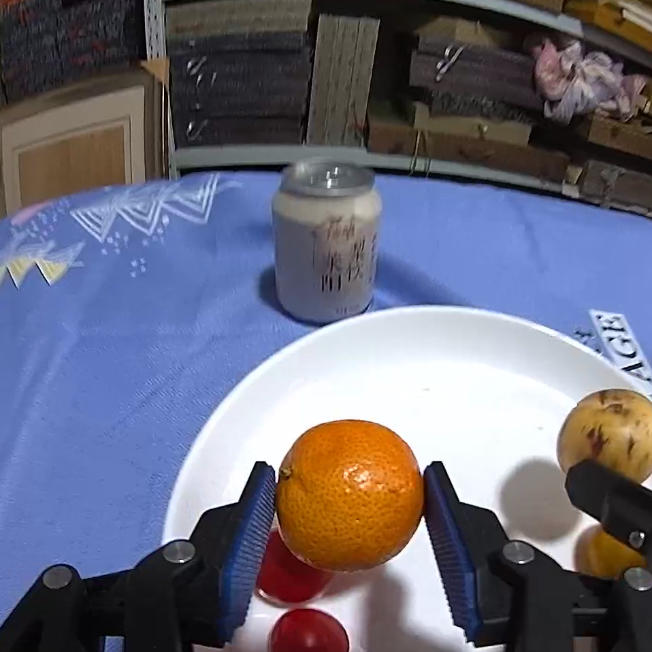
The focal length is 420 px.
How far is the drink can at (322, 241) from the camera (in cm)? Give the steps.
Real size ≈ 6.0 cm
Opposite edges: (273, 238), (377, 246)
Size in the image = √((377 − 273)² + (246 − 238)²) = 104 px
Distance from the camera = focal length × real size / size in the image = 420 × 6.0 / 104 = 24.2 cm
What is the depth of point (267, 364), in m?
0.189
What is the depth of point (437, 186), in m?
0.398
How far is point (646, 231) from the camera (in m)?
0.407
